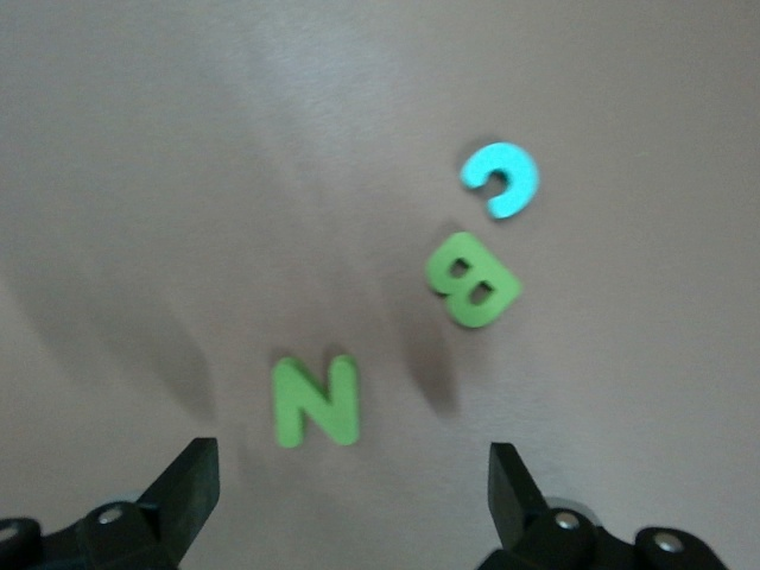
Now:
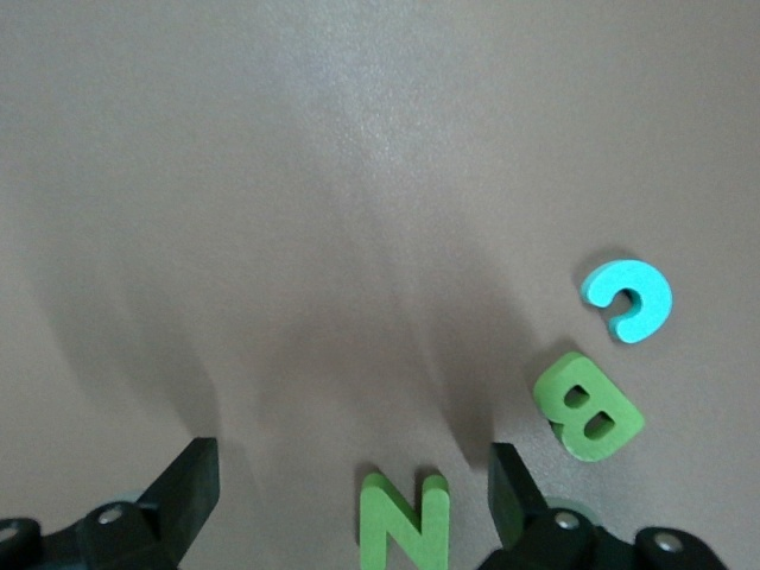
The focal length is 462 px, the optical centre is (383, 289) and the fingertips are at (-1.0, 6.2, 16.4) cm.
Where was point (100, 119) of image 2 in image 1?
out of view
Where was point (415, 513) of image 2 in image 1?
[325, 387]
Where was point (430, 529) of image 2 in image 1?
[339, 400]
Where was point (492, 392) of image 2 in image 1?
[389, 274]
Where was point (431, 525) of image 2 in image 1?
[340, 396]
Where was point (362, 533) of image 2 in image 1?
[277, 410]
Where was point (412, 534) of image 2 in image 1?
[323, 407]
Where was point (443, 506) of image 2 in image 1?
[350, 379]
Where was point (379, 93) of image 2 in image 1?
out of view
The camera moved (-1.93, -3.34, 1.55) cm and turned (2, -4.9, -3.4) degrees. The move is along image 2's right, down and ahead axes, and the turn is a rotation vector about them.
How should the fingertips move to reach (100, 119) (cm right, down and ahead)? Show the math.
Same point in image 1: out of view, so can't triangulate
Estimated depth ≈ 15.1 cm
Right of the camera ≈ -9.4 cm
Down from the camera ≈ -5.7 cm
From the fingertips = (right, down, depth) - fingertips = (-9.4, -5.7, 15.1) - (-1.0, 6.2, 16.4) = (-8.4, -11.9, -1.3) cm
Would closing now pinch that exact spot? no
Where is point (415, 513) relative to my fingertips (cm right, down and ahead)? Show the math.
Same point in image 1: (325, 387)
Lens distortion: small
Without the rotation = (325, 387) rotated by (-2, 4.9, 3.4) degrees = (358, 401)
Shift in y = 401 - 513 = -112 px
Pixels from centre = 401 - 289 = 112 px
Depth = (focal length · move down - pixels from centre · move ahead) / shift = (462 · (-3.34) - 112 · 1.55) / (-112) = (-1543.08 - 173.6) / (-112) = -1716.68 / (-112) = 15.3 cm
Right of the camera = (x - centre x) · depth / focal length = (415 - 383) · 15.3 / 462 = 1.1 cm
Down from the camera = (y - centre y) · depth / focal length = (513 - 289) · 15.3 / 462 = 7.4 cm
From the fingertips = (right, down, depth) - fingertips = (1.1, 7.4, 15.3) - (-1.0, 6.2, 16.4) = (2.1, 1.2, -1.1) cm
Would closing now pinch that exact spot? maybe
